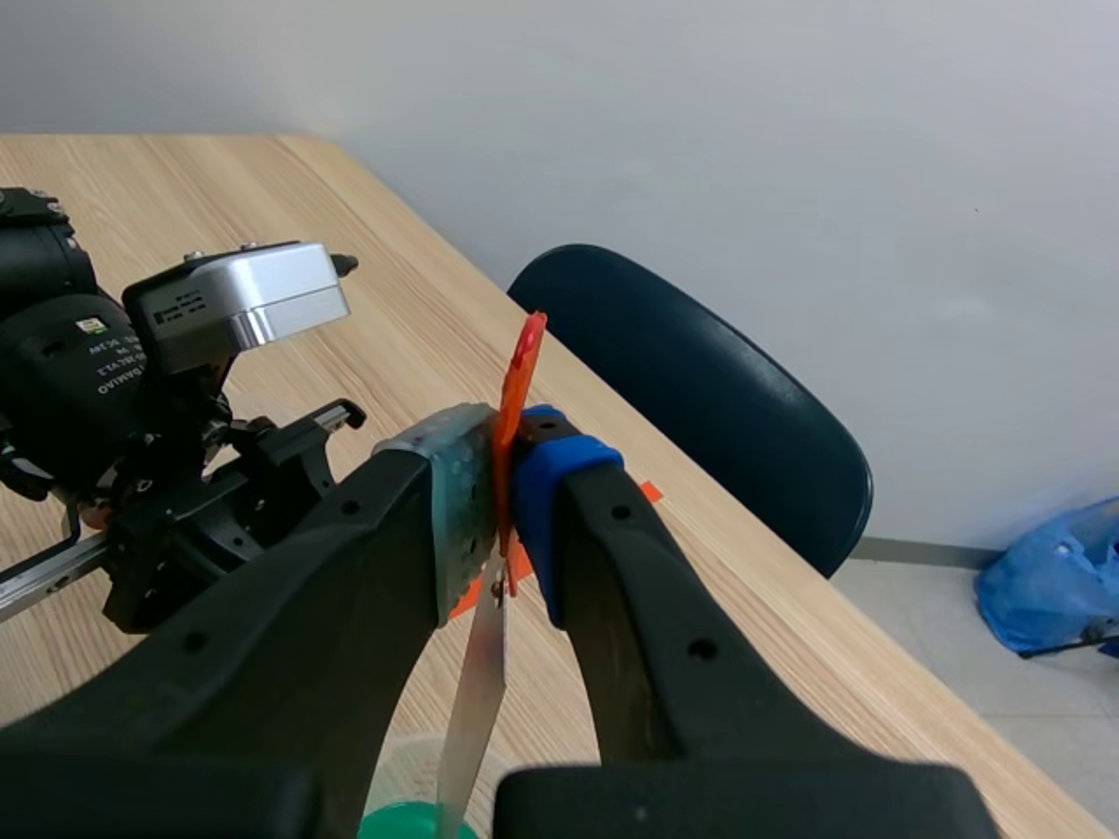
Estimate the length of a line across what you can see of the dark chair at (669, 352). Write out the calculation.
Physical size ≈ 41.3 cm
Endpoints: (554, 250), (865, 527)
Size in the image = √((865 − 554)² + (527 − 250)²) = 416 px
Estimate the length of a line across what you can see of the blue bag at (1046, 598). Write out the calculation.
Physical size ≈ 33.2 cm
Endpoints: (1046, 521), (1046, 654)
Size in the image = 654 − 521 = 133 px
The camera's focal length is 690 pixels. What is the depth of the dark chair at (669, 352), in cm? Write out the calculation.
Depth = focal length × physical size / size in the image = 690 × 41.3 / 416 = 68.5 cm
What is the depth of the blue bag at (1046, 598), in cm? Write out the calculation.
Depth = focal length × physical size / size in the image = 690 × 33.2 / 133 = 172.2 cm
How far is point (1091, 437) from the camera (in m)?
1.516
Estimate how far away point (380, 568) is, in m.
0.087
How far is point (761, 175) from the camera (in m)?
1.000
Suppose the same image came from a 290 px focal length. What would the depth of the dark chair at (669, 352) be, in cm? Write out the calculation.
Depth = focal length × physical size / size in the image = 290 × 41.3 / 416 = 28.8 cm
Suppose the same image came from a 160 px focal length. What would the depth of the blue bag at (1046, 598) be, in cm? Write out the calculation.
Depth = focal length × physical size / size in the image = 160 × 33.2 / 133 = 39.9 cm
